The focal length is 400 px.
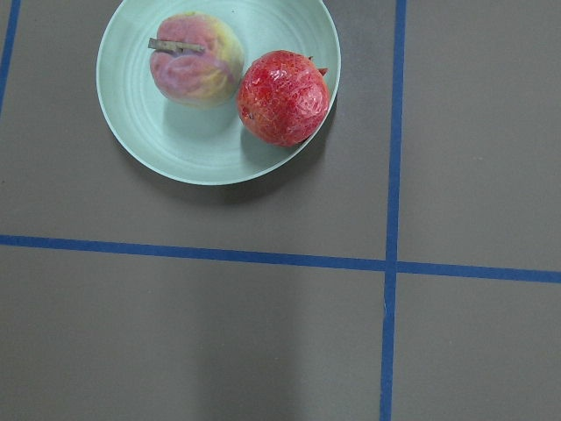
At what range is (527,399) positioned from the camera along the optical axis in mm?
353

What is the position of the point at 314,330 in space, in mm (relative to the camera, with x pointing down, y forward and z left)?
(111, 371, -31)

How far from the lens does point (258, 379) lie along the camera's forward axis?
36.8cm

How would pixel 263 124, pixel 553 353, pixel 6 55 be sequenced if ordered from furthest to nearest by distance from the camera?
pixel 6 55
pixel 553 353
pixel 263 124

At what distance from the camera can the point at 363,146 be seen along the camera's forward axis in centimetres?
38.9

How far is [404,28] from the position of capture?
1.317ft

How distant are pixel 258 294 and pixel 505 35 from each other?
1.140 ft

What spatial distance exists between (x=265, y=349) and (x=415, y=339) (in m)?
0.136

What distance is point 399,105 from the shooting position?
1.285ft

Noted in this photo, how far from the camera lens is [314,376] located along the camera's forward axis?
1.200 ft

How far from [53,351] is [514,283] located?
17.05 inches

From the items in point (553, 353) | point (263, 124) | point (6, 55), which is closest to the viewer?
point (263, 124)

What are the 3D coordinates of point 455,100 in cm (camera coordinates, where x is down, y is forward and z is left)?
(-10.5, 38.9, -16.8)

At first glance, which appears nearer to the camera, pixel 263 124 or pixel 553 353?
pixel 263 124

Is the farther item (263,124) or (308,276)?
(308,276)

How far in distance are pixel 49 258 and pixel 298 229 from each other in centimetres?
24.3

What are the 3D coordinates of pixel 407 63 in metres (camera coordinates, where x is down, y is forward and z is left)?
(-0.143, 0.397, -0.124)

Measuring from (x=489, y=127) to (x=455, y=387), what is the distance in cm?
24.1

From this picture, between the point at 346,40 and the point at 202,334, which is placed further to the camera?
the point at 346,40

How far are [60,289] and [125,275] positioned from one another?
0.212 ft

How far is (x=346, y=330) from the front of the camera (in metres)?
0.369

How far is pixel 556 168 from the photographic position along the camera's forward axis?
14.80 inches

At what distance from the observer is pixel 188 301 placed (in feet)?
1.248
